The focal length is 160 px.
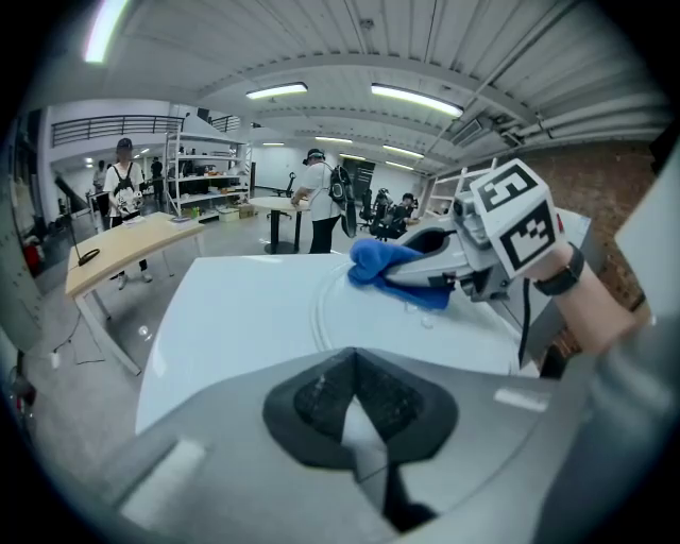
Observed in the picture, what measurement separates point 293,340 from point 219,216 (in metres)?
4.30

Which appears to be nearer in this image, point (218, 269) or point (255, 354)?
point (255, 354)

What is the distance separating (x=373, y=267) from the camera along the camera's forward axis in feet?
0.56

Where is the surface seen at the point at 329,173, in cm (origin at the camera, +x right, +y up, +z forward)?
(-17.5, 99.0, 150.6)

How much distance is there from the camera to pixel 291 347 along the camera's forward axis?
12.6 centimetres

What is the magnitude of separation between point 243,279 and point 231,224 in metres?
3.85

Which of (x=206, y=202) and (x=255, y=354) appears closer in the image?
(x=255, y=354)

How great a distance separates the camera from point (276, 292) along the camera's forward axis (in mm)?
170

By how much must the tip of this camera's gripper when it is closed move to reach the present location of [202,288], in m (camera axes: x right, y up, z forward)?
(-0.171, 0.031, 0.033)

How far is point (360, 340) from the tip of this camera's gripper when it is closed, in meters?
0.03

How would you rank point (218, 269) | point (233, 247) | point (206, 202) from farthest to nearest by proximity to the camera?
point (206, 202)
point (233, 247)
point (218, 269)

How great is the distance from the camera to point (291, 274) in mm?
202

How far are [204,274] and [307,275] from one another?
135 mm

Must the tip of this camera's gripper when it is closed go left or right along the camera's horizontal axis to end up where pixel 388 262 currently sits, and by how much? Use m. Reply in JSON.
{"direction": "right", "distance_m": 0.039}

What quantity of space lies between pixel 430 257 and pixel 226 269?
0.24m

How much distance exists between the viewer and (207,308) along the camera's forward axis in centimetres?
12.4

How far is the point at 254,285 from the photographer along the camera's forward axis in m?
0.17

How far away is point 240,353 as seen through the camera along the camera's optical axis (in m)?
0.10

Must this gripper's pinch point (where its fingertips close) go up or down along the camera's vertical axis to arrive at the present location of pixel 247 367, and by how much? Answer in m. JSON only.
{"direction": "down", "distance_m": 0.022}

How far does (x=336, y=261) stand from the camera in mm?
244

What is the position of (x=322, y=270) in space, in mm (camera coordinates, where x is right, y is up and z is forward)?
(-34, -2, 220)

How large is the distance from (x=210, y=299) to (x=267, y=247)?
8.281ft

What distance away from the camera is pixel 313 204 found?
1653 millimetres

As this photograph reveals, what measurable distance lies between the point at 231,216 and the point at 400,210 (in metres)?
3.69

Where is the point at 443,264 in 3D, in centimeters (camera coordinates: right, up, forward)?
(9.2, 0.4, 13.8)

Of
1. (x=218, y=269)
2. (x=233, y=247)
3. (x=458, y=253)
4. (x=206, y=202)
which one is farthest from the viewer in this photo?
(x=206, y=202)

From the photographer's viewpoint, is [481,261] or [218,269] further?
[218,269]
